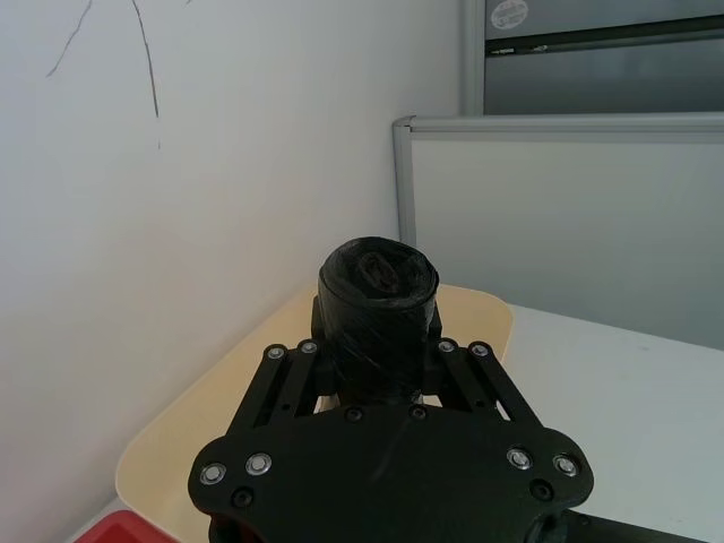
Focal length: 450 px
**Along the viewing direction, how far away is the spot at pixel (688, 390)? (in cm)**
approximately 47.8 cm

**Along the viewing direction, how far away is the spot at pixel (92, 29)? (in cm)**
approximately 29.6 cm

**Along the viewing direction, how far away is the spot at pixel (574, 344)? (in cm)**
approximately 56.3 cm

**Along the viewing direction, how far away is the spot at pixel (552, 62)? (in cm)**
approximately 80.4 cm

**Along the viewing direction, how far away is the spot at pixel (191, 250)? (in cm)**
approximately 41.7 cm

